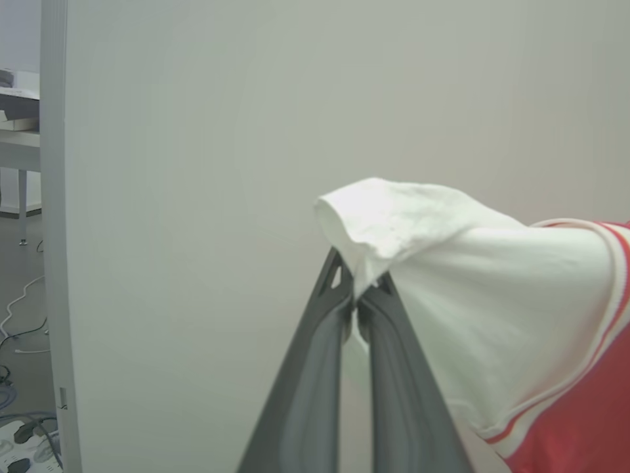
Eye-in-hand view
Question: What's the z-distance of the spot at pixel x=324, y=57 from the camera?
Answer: 31.1 cm

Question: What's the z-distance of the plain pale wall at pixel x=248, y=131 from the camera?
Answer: 34.5 cm

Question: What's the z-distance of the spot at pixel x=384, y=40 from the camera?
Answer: 30.3 cm

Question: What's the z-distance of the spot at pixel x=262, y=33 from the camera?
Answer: 31.1 cm

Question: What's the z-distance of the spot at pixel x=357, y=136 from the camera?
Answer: 33.4 cm

